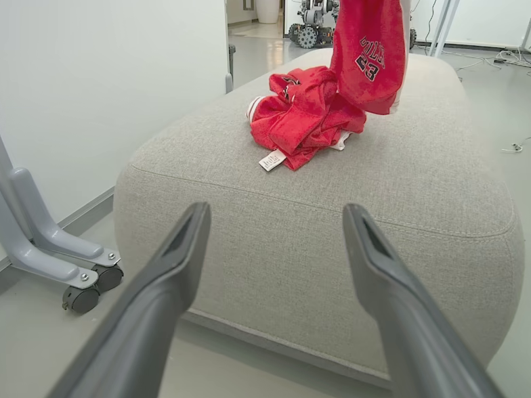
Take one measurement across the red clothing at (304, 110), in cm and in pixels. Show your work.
True size ≈ 11.9 cm
Opposite edges: (255, 139), (336, 92)
Size in the image = sqrt((336 - 255)^2 + (139 - 92)^2) = 94 px
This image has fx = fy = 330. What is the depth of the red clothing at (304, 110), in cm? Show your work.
Distance = focal length * true size / size in the image = 330 * 11.9 / 94 = 41.8 cm
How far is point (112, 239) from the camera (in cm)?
79.9
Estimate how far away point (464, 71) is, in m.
2.418
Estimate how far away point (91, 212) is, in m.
0.839
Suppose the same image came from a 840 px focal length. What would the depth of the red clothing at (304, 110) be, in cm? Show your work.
Distance = focal length * true size / size in the image = 840 * 11.9 / 94 = 106.3 cm
